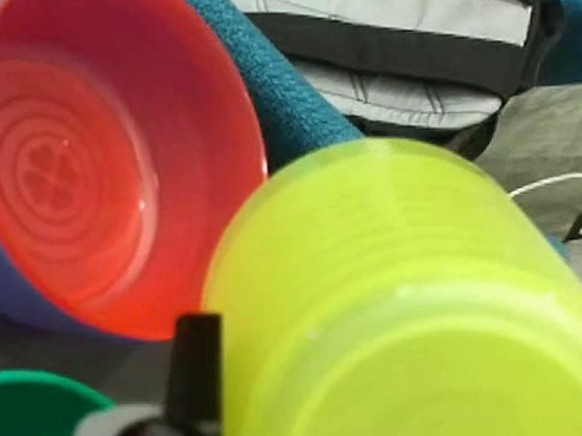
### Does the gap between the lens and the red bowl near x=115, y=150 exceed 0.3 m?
Yes

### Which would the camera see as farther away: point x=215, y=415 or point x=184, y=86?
Point x=184, y=86

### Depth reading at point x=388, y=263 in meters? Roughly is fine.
0.14 m

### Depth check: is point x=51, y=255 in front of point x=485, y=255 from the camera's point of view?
No

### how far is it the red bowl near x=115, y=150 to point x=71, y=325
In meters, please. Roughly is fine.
0.09 m

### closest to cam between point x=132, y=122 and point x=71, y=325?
Point x=71, y=325

